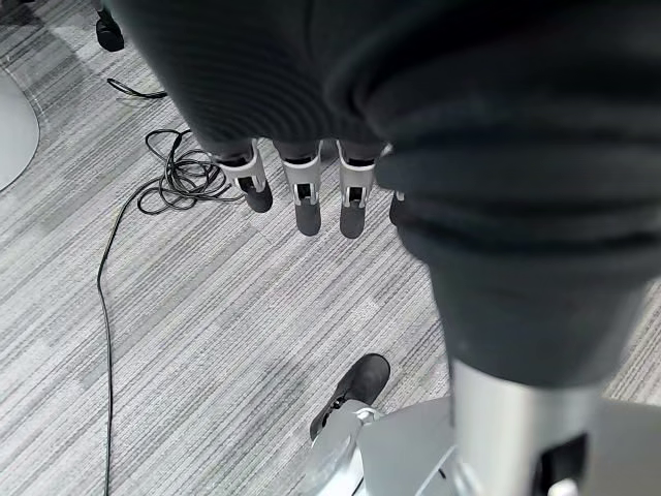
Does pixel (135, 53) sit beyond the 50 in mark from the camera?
nope
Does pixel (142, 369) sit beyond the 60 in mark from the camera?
nope
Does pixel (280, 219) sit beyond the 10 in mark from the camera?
yep
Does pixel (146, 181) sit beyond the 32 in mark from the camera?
nope
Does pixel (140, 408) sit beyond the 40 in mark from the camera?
nope
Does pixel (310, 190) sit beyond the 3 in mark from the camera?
yep
